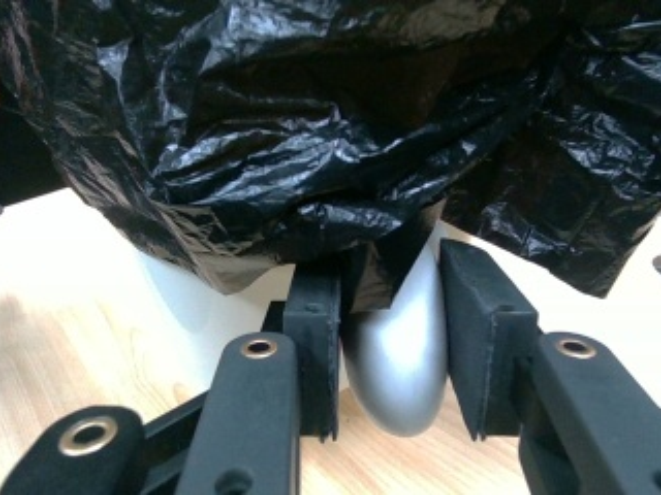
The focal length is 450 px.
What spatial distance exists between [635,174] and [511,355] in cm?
5.6

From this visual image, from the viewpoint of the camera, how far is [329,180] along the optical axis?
0.075 m

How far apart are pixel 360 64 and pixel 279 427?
6.4 centimetres

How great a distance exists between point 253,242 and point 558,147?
75mm

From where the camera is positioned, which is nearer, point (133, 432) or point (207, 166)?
point (133, 432)

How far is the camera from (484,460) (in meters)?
0.254

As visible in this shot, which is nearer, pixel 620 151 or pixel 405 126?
pixel 405 126

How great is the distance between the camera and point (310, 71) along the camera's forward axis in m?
0.068

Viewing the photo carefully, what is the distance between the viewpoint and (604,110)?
0.097 meters

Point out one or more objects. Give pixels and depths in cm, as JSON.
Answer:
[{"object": "bin wall", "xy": [399, 361], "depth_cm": 8.7}]

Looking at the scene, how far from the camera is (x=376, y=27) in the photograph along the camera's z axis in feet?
0.256

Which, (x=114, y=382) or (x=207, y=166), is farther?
(x=114, y=382)

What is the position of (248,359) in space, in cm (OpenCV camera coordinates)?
(-1.2, 1.7, 6.7)

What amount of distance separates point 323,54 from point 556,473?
0.249 ft

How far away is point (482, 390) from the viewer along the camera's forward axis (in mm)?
78

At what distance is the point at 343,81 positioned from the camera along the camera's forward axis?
0.077 m

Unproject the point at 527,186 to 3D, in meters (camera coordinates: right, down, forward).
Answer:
(0.051, -0.016, 0.114)

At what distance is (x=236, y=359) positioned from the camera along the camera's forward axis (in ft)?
0.222
